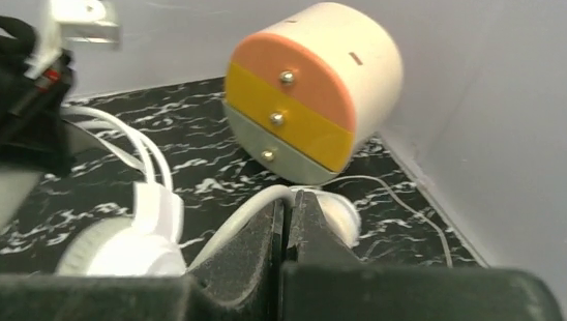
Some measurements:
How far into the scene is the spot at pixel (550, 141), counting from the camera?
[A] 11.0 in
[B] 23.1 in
[B] 23.1 in
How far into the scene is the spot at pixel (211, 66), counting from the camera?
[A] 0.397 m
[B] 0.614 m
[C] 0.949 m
[C] 0.949 m
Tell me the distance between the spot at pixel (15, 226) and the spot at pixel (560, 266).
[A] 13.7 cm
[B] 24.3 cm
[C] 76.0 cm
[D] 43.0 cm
[C] 76.0 cm
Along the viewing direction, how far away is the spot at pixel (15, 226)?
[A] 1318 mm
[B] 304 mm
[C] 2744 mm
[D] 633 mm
[D] 633 mm
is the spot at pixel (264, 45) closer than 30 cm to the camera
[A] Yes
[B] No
[B] No
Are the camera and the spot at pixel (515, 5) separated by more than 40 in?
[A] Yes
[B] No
[B] No
